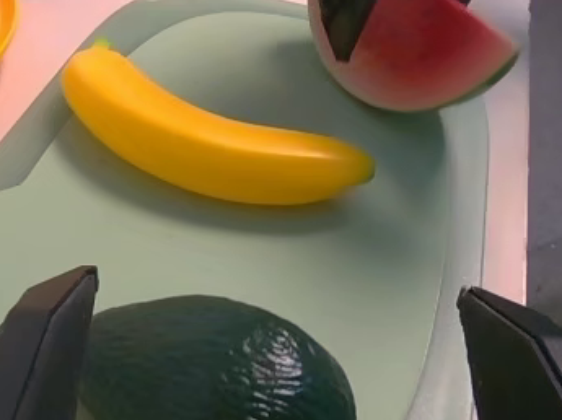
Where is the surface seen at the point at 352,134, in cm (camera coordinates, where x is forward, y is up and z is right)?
(33.0, 3.7, 3.5)

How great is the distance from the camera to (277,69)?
1.184ft

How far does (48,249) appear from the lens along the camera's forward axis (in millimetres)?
256

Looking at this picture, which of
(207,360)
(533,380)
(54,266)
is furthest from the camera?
(54,266)

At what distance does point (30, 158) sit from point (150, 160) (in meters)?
0.062

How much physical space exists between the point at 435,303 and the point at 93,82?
0.177 metres

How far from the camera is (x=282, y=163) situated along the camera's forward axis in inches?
10.73

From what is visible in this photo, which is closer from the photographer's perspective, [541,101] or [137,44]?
[137,44]

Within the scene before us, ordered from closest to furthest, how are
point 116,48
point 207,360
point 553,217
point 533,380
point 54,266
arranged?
1. point 533,380
2. point 207,360
3. point 54,266
4. point 116,48
5. point 553,217

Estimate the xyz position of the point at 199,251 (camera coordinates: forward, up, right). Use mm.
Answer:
(266, -18, -34)

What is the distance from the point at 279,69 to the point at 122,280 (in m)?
0.164

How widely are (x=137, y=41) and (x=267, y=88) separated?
81mm

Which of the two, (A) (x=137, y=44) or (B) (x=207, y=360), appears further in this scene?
(A) (x=137, y=44)

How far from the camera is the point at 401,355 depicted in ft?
0.802

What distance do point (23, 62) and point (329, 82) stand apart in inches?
6.49

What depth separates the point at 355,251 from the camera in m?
0.277

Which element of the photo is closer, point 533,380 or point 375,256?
point 533,380

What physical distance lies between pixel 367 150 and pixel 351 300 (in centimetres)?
9.2

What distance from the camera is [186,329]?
0.168m

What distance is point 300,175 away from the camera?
0.274 m

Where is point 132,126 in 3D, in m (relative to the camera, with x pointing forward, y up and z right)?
(0.278, 0.036, -0.065)

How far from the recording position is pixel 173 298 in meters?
0.184

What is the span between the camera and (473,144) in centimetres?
33.6
